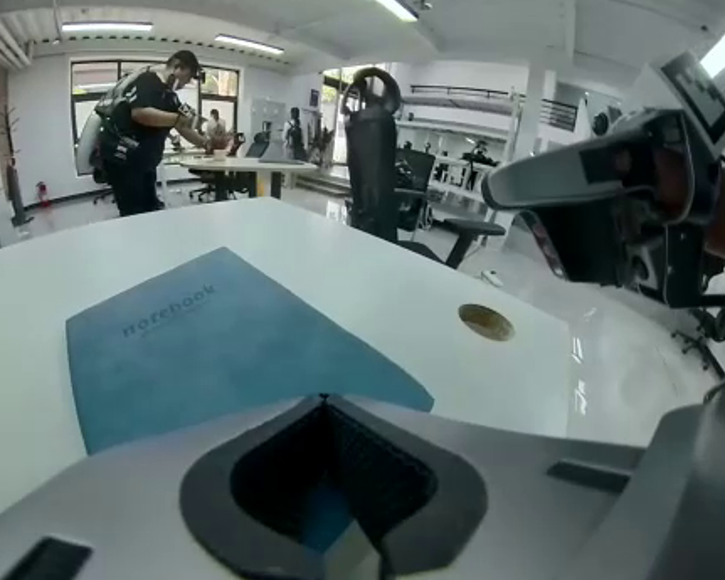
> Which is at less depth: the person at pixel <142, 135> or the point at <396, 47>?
the person at pixel <142, 135>
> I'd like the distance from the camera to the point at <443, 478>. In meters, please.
The depth is 0.070 m.
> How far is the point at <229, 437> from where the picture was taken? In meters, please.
I'd say 0.075 m.
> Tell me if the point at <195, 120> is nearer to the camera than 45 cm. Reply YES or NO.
NO
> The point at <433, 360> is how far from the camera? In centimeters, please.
Roughly 18.7 cm from the viewpoint.
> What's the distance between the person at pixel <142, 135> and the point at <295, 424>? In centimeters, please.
Around 185.8 cm.
